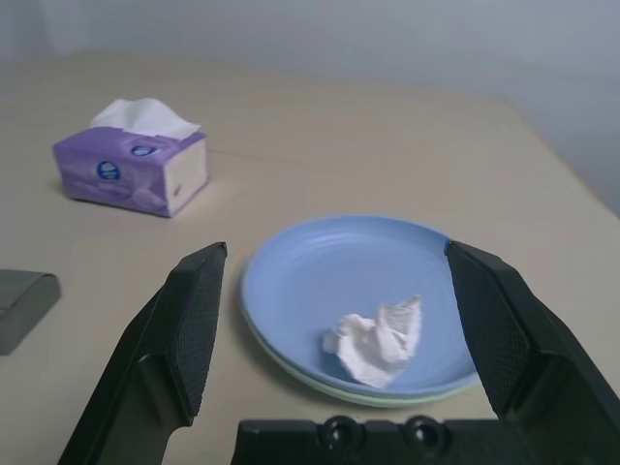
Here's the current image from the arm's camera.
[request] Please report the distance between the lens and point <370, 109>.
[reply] 31.3 in
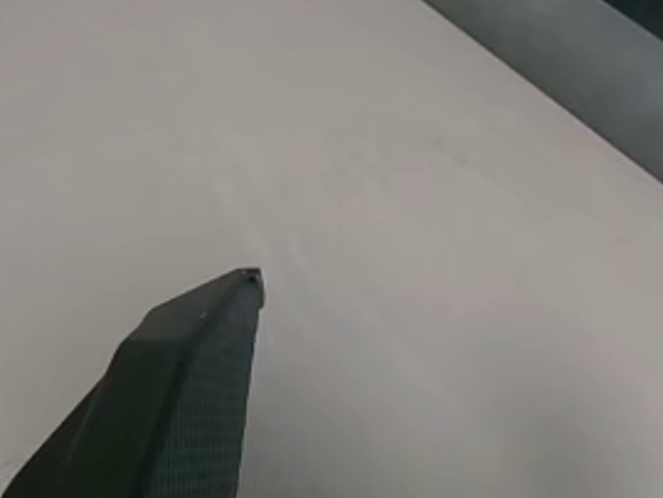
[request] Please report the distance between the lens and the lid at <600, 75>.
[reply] 11.5 in
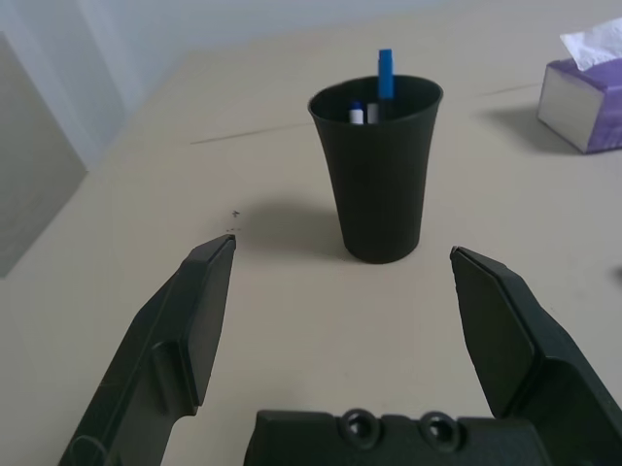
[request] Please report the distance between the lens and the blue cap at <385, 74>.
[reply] 10.0 in
